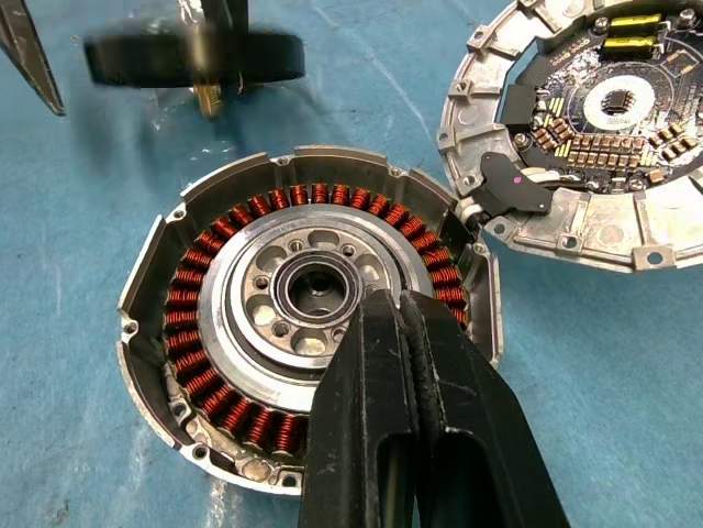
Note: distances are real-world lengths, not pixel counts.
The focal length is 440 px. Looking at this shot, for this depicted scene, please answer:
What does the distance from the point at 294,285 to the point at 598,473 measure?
0.092m

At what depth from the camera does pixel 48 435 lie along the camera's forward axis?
122mm

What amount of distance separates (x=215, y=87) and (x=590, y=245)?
149mm

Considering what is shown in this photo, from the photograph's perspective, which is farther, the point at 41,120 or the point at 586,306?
the point at 41,120

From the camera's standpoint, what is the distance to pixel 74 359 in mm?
134

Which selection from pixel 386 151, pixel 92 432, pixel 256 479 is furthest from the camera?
pixel 386 151

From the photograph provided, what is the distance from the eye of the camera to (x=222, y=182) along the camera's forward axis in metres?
0.126

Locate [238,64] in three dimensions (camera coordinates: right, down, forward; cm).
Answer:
(-3.7, -7.0, 15.0)

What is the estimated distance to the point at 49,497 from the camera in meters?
0.113

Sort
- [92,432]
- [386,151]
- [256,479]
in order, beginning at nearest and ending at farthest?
[256,479]
[92,432]
[386,151]

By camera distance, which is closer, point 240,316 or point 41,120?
point 240,316

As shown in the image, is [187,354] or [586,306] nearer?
[187,354]

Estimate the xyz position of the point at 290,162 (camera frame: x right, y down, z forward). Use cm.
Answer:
(-1.6, -3.1, 13.1)

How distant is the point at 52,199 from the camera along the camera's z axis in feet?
0.553

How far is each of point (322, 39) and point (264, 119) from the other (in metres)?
0.068

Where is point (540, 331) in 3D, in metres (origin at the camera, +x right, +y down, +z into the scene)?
(0.059, 0.020, 0.131)

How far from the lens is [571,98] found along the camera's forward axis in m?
0.118

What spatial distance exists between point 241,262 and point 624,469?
0.113 metres

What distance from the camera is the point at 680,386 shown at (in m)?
0.122

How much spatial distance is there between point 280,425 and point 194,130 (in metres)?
0.138

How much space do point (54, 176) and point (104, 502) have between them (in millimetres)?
128

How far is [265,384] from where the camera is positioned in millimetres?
103

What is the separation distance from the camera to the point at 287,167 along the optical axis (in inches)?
5.20
